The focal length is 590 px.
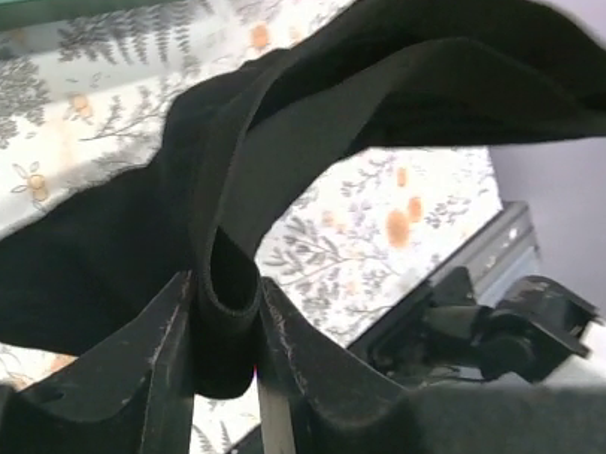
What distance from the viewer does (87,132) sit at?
0.363m

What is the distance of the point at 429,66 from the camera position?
21.4 cm

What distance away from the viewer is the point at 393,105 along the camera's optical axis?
8.36 inches

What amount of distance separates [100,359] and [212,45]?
1.298 feet

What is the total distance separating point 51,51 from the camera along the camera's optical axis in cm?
34.8

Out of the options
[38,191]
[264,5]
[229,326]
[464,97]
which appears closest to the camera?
[229,326]

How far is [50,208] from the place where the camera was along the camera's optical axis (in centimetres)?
34.0

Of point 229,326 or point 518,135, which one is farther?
point 518,135

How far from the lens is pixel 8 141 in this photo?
324 millimetres

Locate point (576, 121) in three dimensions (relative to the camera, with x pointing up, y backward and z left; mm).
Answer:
(44, -258, -113)

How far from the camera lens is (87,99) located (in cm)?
36.4

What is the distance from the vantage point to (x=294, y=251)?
497 millimetres

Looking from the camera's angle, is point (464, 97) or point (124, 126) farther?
point (124, 126)

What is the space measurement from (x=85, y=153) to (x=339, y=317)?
0.898 feet

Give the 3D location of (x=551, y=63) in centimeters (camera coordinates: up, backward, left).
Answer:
(6.8, -25.6, -10.3)

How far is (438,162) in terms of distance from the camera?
677mm

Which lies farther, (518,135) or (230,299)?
(518,135)

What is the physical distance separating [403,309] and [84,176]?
1.182 feet

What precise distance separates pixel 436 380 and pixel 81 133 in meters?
0.437

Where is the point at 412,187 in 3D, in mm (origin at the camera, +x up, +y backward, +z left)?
(42, -637, -114)

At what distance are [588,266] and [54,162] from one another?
704 mm

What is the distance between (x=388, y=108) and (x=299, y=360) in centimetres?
14.0

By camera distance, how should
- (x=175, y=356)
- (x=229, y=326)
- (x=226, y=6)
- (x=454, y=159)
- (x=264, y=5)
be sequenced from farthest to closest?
(x=454, y=159)
(x=264, y=5)
(x=226, y=6)
(x=229, y=326)
(x=175, y=356)
